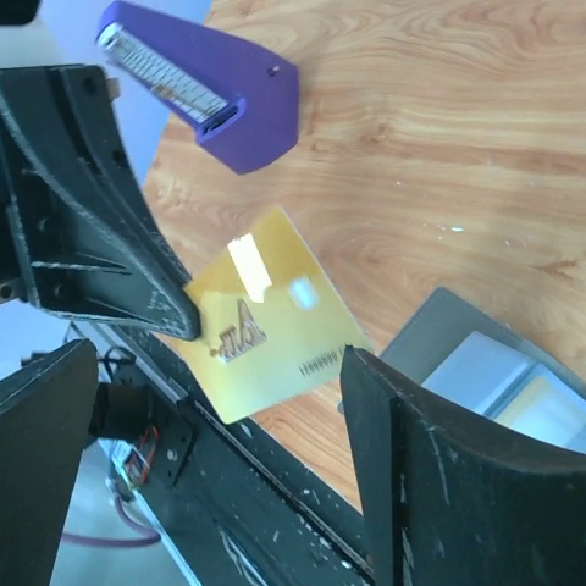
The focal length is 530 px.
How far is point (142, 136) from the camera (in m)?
0.789
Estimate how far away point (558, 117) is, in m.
0.331
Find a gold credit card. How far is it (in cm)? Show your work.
Position in the image: (280, 326)
Endpoints: (215, 259), (303, 391)
Apparent size = √((303 - 215)² + (391 - 259)²) = 159 px
Actual size ≈ 5.4 cm
Distance from the camera = focal length · actual size / apparent size = 530 · 5.4 / 159 = 18.0 cm
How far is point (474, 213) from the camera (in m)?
0.360
